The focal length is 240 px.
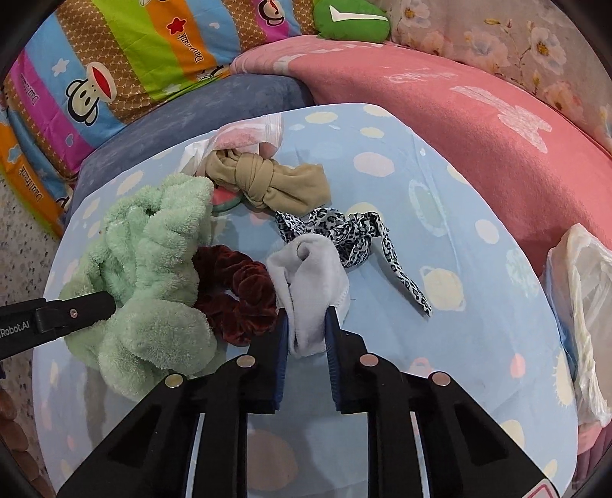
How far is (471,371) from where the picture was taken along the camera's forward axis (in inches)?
4.76

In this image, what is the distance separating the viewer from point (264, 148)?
0.172 m

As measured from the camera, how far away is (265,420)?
0.404 feet

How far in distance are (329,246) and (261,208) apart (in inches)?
3.93

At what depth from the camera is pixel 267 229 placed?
8.06 inches

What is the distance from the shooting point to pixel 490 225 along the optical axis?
184 mm

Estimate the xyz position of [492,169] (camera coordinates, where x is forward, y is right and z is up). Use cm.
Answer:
(26.4, 28.6, 13.6)

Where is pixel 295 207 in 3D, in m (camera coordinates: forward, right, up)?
(0.193, -0.010, 0.041)

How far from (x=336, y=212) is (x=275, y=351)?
0.340 ft

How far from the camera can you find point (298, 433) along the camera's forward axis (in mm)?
117

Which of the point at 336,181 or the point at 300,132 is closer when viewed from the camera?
the point at 336,181

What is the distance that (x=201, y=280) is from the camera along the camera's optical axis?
0.164m

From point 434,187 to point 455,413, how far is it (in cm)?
22.4

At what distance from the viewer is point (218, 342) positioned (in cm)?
15.3

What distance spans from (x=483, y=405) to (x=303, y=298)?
5.85 inches

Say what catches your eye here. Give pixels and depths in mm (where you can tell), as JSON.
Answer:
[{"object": "striped monkey-print quilt", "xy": [115, 69]}, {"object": "crumpled translucent white plastic bag", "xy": [585, 307]}, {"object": "green headband", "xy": [153, 268]}, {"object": "dark-red velvet scrunchie", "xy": [237, 291], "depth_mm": 149}, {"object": "black-and-white leopard-print strip", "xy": [356, 234], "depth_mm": 157}, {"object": "tan knotted cloth", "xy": [268, 180], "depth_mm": 178}]

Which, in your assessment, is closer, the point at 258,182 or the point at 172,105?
the point at 258,182

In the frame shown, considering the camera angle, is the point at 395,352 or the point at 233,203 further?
the point at 233,203
